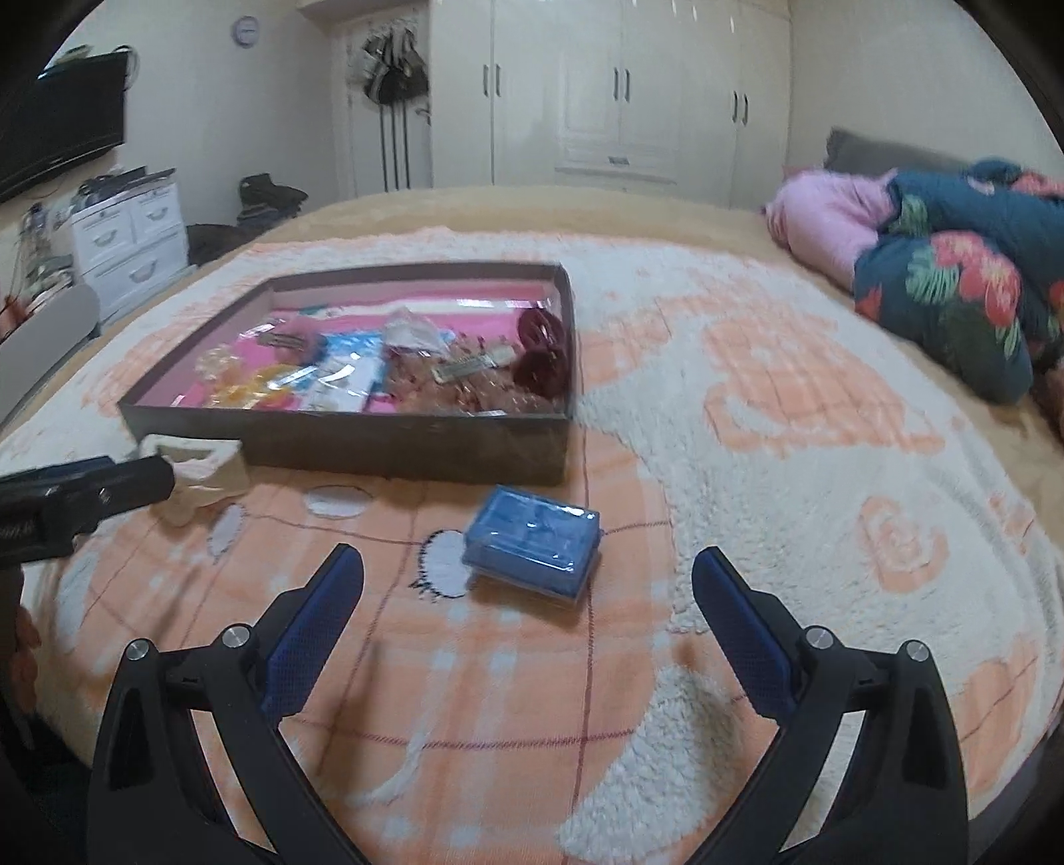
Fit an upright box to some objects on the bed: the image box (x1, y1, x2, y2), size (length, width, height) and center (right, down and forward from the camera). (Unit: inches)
1. blue box: [462, 486, 602, 604], [1.6, 1.1, 0.8], [0.0, 1.6, 5.5] in

